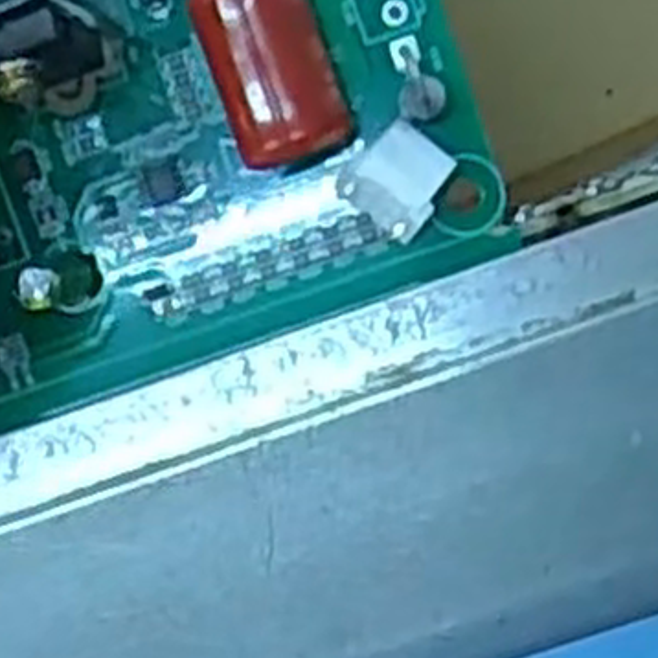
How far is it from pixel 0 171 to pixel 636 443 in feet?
0.286

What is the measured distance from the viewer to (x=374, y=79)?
0.183 m

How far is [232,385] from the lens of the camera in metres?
0.181

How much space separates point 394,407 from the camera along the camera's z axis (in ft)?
0.570

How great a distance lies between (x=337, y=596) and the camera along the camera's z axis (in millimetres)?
175

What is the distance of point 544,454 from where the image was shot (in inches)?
6.77

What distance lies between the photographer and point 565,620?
0.174 metres

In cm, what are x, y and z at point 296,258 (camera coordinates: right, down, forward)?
(-0.4, -0.9, 18.5)

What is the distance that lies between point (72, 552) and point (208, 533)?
0.017m

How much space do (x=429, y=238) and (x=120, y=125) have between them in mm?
42

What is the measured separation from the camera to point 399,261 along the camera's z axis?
18.4 cm

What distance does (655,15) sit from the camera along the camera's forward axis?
0.279 meters

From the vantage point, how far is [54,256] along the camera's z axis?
0.617ft

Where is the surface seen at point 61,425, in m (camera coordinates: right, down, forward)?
(-0.034, 0.012, 0.183)

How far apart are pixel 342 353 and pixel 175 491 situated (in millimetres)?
27

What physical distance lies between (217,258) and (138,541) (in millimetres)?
37

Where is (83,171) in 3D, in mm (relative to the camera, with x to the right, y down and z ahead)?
(-31, -20, 187)

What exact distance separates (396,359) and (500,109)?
114 millimetres
